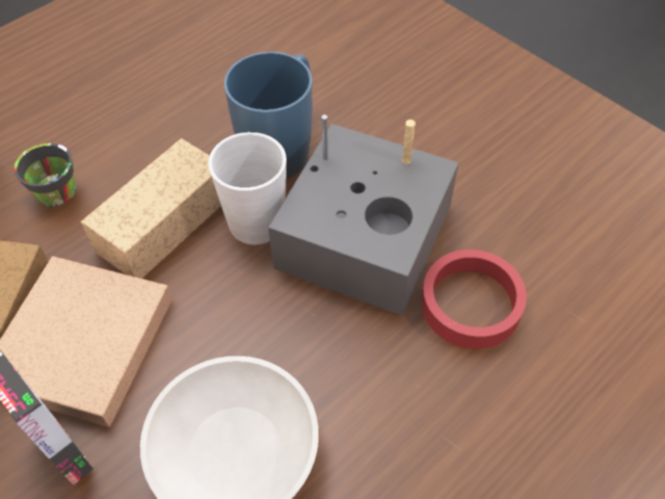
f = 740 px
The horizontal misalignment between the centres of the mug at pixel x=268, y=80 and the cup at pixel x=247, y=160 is 9.2 cm.
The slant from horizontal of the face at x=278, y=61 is 90 deg.
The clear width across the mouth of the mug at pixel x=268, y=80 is 8.1 cm.
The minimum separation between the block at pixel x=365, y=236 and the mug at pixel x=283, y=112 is 2.1 cm.
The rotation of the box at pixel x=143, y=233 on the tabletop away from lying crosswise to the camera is 52 deg.
